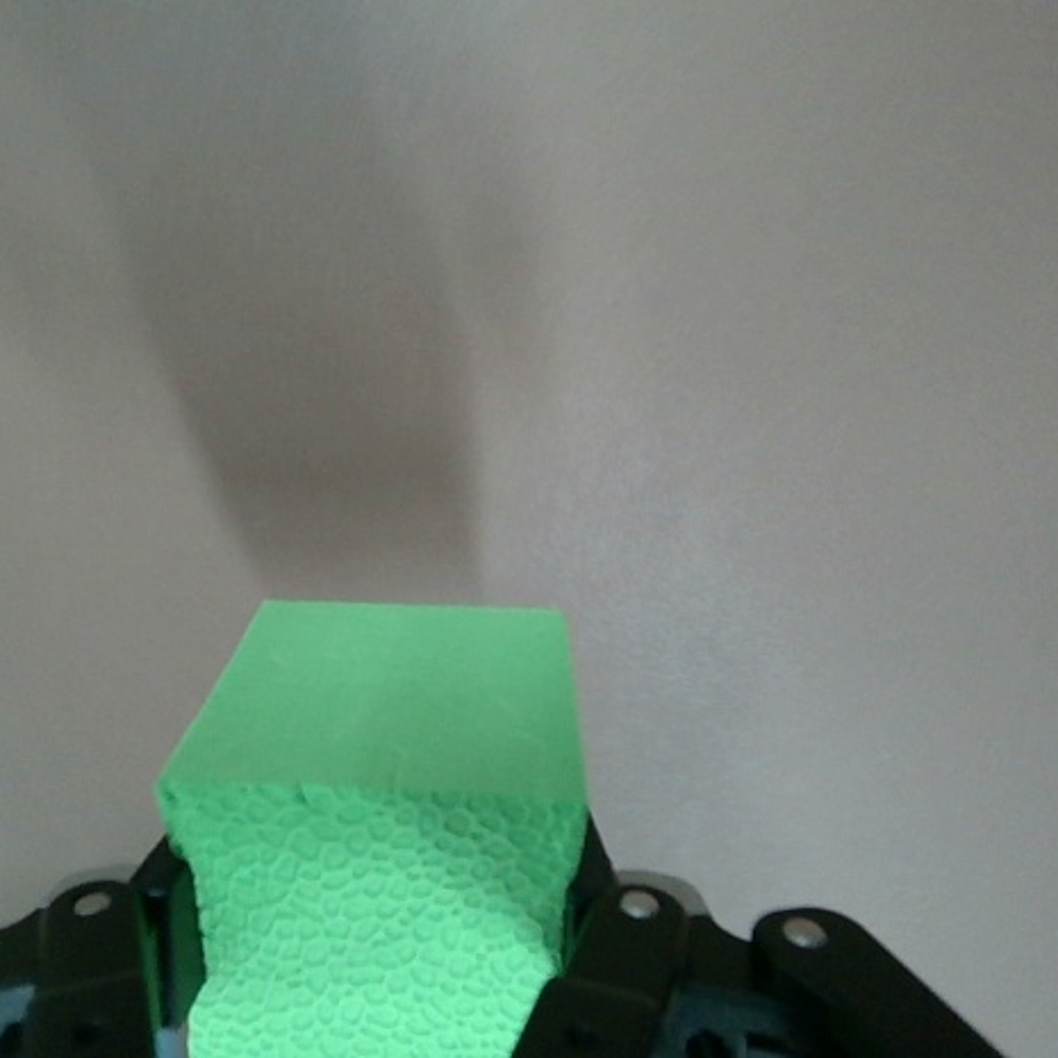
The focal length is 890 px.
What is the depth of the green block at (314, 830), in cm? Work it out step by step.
Physical size ≈ 5.7 cm
Edge pixels: (169, 830), (583, 830)
Apparent size = 583 - 169 = 414 px
Distance from the camera = focal length * physical size / apparent size = 890 * 5.7 / 414 = 12.3 cm
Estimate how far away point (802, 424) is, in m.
0.238
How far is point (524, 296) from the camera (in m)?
0.229
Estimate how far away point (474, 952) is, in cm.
12.3
